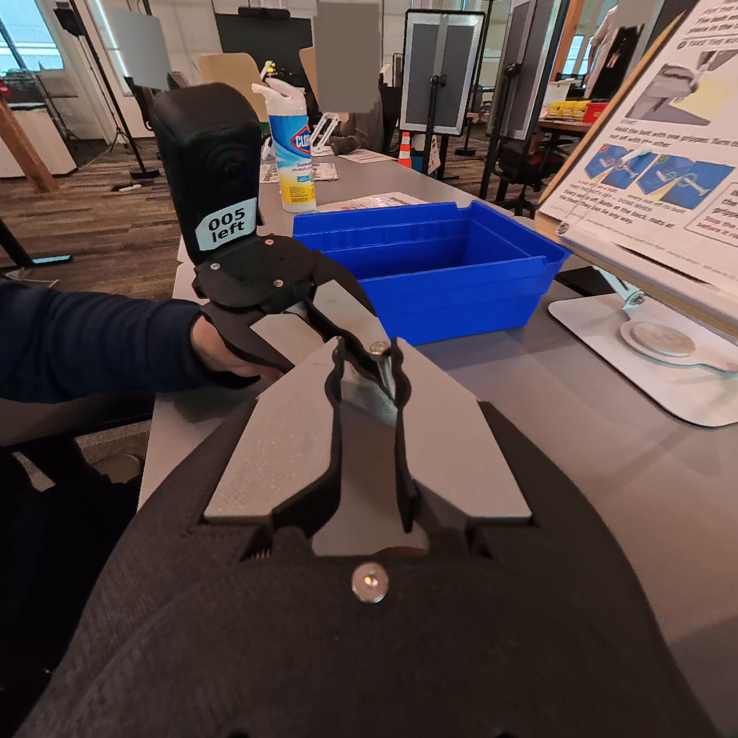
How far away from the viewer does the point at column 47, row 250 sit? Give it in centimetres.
248.4 cm
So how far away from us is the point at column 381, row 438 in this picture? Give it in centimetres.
28.2 cm
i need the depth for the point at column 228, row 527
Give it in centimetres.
6.2 cm
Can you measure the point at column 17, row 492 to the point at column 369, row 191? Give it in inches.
37.5 in
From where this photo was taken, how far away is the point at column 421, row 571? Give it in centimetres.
5.1 cm
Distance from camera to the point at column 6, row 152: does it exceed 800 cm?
no
